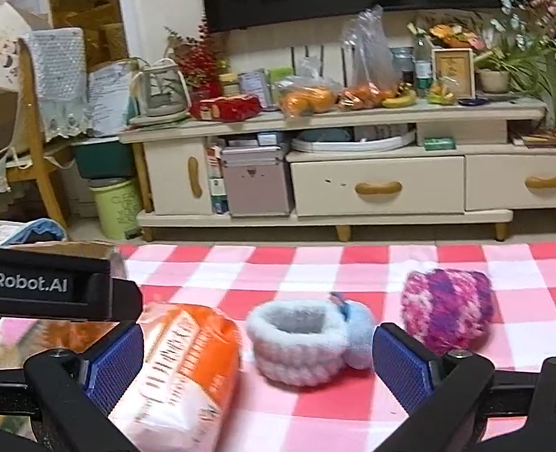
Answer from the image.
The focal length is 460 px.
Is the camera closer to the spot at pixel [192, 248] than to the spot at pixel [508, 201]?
yes
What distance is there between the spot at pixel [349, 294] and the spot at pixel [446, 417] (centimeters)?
37.7 cm
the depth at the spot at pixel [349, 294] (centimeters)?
44.4 cm
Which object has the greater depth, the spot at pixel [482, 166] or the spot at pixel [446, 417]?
the spot at pixel [482, 166]
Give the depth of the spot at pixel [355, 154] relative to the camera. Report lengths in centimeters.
139.3 cm
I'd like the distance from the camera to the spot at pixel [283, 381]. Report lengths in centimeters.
32.5 cm
